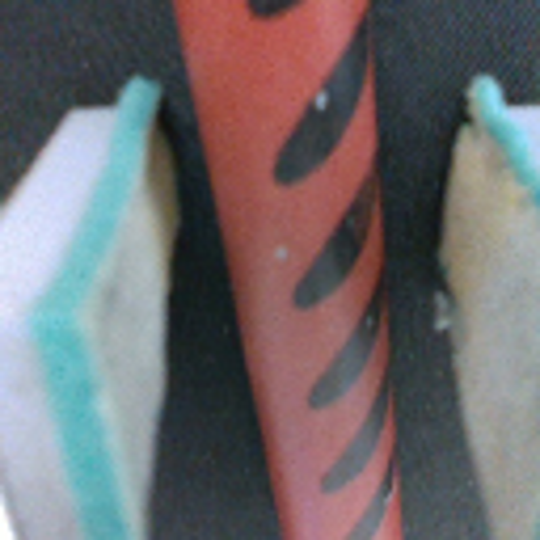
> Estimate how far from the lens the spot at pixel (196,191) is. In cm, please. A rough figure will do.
8 centimeters, roughly.
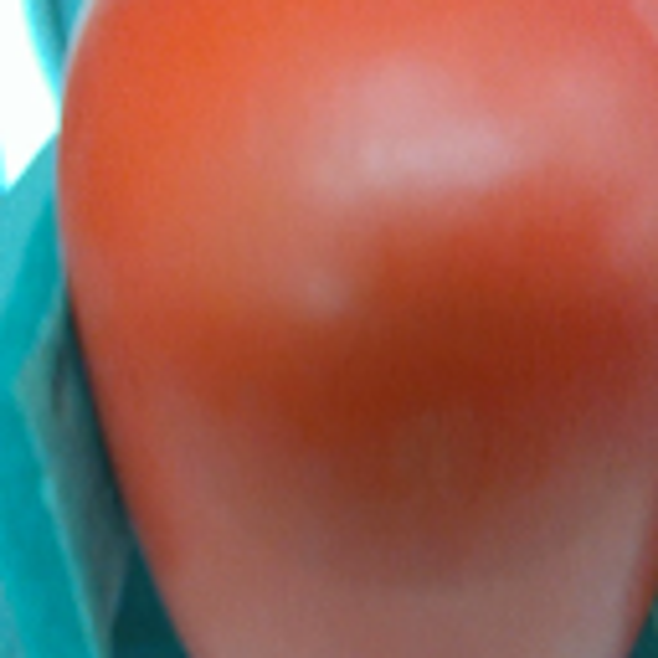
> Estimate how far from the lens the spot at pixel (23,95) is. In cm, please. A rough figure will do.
21 centimeters, roughly.
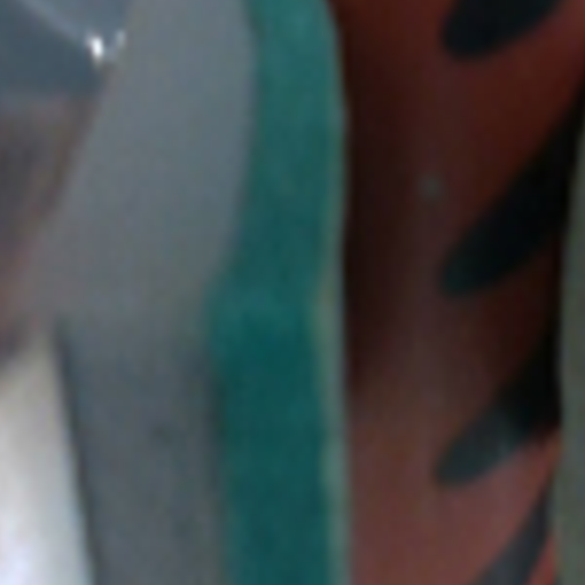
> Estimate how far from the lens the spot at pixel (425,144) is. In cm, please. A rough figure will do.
6 centimeters, roughly.
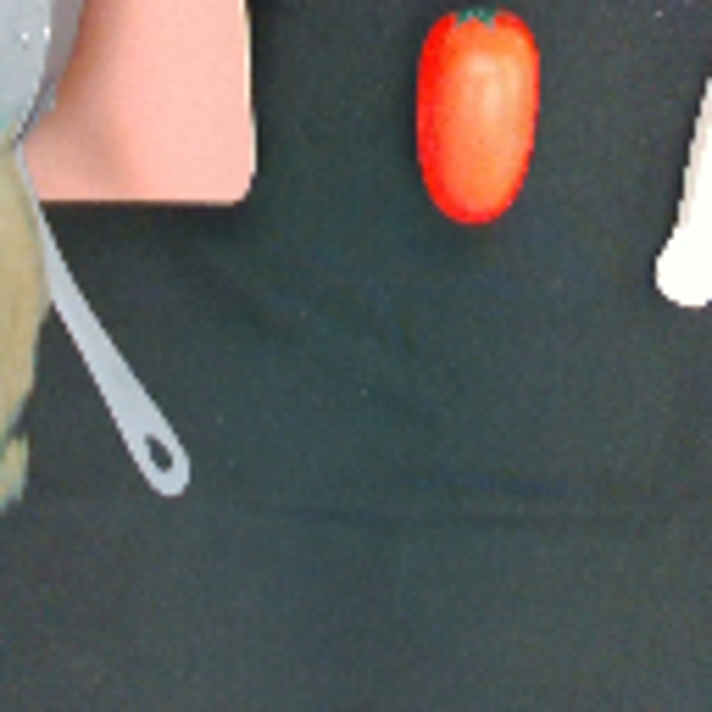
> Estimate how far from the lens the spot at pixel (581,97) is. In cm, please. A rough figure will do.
31 centimeters, roughly.
